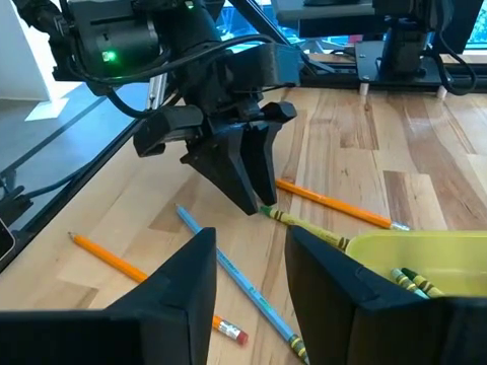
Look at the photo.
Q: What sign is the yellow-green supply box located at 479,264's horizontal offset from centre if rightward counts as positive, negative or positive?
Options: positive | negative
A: positive
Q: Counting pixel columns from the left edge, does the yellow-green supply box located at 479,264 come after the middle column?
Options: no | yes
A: yes
